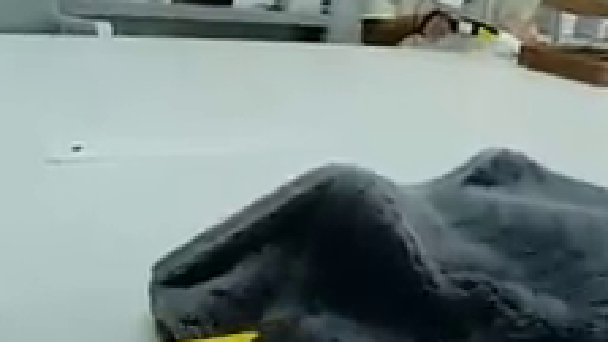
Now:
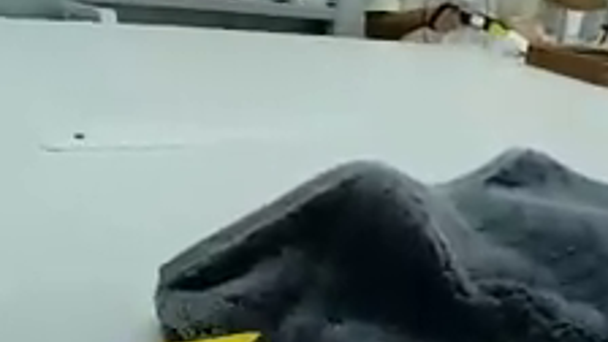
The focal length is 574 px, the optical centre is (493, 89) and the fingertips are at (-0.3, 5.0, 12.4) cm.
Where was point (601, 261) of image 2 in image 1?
[568, 255]
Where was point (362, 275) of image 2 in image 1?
[336, 270]
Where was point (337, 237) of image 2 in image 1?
[313, 235]
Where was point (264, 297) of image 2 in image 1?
[246, 291]
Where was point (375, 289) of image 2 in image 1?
[349, 282]
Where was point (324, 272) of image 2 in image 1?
[300, 267]
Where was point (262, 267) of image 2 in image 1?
[244, 263]
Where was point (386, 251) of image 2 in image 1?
[359, 247]
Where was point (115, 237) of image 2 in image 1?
[112, 243]
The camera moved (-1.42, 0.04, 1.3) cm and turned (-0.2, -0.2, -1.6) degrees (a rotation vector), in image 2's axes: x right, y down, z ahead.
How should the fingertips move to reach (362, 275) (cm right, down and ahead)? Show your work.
Same point in image 1: (336, 270)
Lens distortion: too large to triangulate
Depth ~ 20.1 cm
Right of the camera ~ -4.8 cm
Down from the camera ~ 6.9 cm
From the fingertips = (right, down, depth) - fingertips = (-4.8, 6.9, 20.1) - (-0.3, 5.0, 12.4) = (-4.5, 1.9, 7.7) cm
Between the fingers? no
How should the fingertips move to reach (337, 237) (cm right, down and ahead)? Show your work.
Same point in image 1: (313, 235)
Lens distortion: too large to triangulate
Depth ~ 20.2 cm
Right of the camera ~ -5.7 cm
Down from the camera ~ 5.5 cm
From the fingertips = (right, down, depth) - fingertips = (-5.7, 5.5, 20.2) - (-0.3, 5.0, 12.4) = (-5.4, 0.5, 7.8) cm
Between the fingers? no
